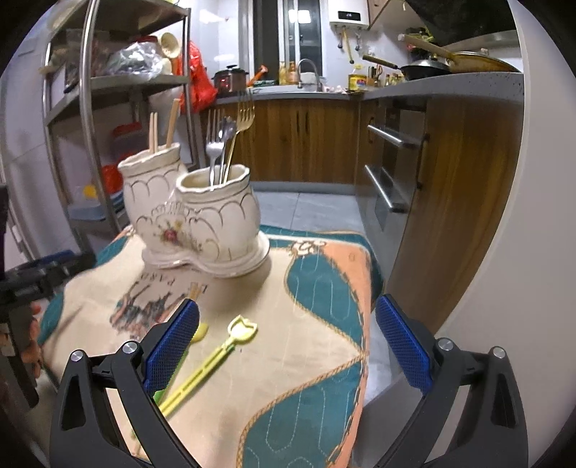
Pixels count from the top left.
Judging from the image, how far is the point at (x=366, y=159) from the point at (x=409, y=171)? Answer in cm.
~69.0 centimeters
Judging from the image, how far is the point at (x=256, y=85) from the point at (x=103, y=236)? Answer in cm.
~189.3 centimeters
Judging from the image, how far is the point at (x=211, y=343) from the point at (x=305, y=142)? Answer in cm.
~155.6 centimeters
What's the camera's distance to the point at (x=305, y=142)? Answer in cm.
~150.7 centimeters
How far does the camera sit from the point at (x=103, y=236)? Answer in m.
~0.738 meters
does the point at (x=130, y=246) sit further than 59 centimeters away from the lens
nope
